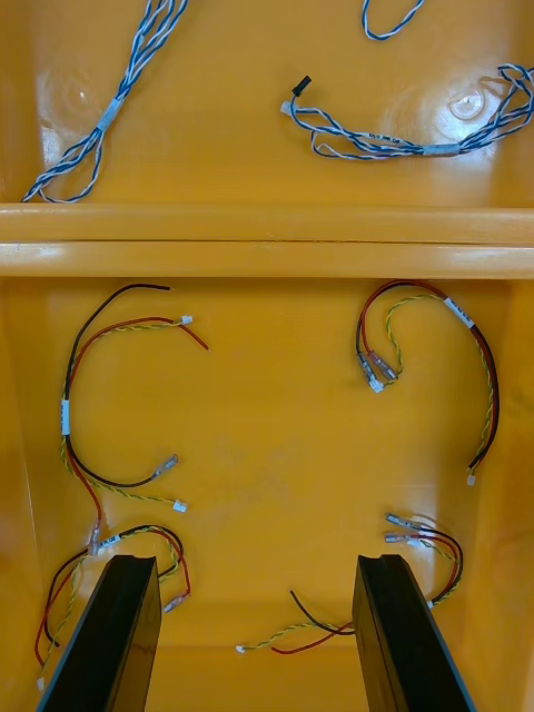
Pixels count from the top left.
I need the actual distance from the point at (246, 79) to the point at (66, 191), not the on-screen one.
11.5 cm
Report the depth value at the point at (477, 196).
24.7 cm
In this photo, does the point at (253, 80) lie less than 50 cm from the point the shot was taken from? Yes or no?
Yes
